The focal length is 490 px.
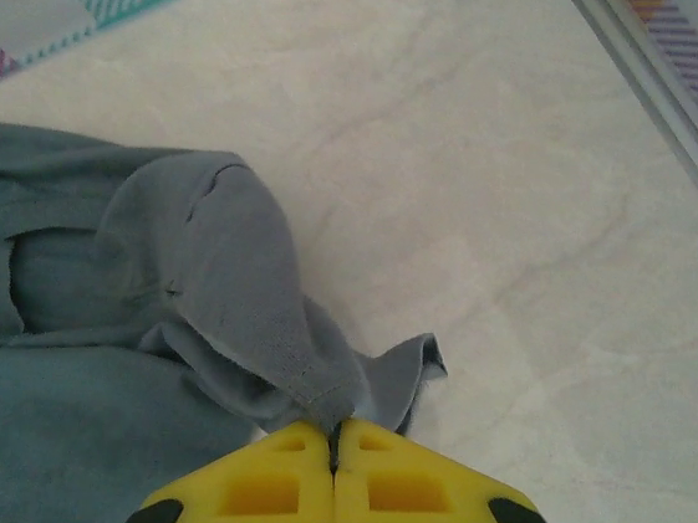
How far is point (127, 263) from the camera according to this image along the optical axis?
0.354 m

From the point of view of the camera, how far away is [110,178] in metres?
0.380

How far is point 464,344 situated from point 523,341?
39 mm

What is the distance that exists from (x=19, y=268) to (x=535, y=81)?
0.428 metres

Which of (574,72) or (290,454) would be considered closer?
(290,454)

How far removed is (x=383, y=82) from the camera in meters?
0.390

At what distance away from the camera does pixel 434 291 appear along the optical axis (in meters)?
0.346

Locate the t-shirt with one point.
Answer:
(244, 286)

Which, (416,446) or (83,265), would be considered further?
(83,265)

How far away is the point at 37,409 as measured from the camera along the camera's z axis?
0.327 m

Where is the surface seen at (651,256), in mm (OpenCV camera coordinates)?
(205, -3, 339)

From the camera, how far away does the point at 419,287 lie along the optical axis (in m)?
0.348

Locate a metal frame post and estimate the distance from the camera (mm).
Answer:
[648, 81], 377 mm

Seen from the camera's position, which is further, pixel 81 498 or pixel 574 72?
pixel 574 72

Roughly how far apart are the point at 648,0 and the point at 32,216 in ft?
1.745

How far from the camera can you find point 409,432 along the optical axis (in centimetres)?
32.6

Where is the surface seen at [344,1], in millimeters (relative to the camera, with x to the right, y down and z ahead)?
(-4, -220, 412)

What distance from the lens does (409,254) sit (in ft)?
1.163

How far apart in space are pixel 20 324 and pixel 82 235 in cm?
8.2
